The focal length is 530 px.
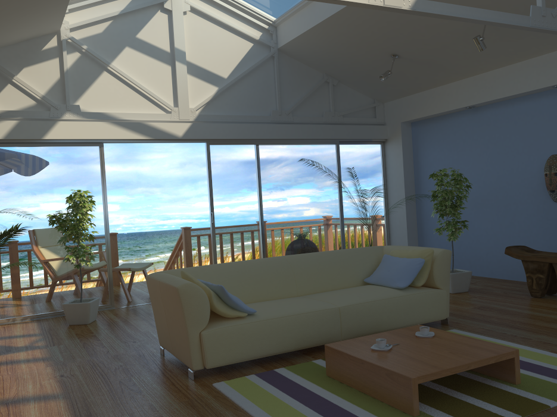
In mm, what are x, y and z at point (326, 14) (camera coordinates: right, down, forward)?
(563, -2268, 6199)

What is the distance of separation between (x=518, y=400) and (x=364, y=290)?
1695 mm

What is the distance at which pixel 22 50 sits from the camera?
5823 millimetres

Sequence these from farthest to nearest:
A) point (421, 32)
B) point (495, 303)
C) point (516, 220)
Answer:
point (516, 220) > point (421, 32) > point (495, 303)

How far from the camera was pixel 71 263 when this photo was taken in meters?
5.53

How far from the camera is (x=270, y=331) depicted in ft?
12.0

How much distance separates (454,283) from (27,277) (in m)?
4.73

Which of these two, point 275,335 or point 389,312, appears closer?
point 275,335

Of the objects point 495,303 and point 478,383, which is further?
point 495,303

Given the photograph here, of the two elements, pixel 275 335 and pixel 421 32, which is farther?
pixel 421 32

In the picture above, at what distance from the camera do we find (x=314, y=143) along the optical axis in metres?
7.55

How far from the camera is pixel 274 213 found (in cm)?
724

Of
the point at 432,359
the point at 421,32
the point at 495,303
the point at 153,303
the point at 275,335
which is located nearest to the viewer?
the point at 432,359

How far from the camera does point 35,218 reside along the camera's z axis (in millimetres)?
5870

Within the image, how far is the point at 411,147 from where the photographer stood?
7925 millimetres

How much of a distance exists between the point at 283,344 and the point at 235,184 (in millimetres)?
3568

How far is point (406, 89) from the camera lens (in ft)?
24.5

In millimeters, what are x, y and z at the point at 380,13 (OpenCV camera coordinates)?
(1120, -2138, 5820)

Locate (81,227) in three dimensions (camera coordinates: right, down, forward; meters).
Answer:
(-2.01, 0.19, 5.35)

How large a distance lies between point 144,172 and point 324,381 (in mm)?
10512

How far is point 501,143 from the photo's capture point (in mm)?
6561

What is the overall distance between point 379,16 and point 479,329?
3.53m

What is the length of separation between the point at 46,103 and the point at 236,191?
99.0 inches
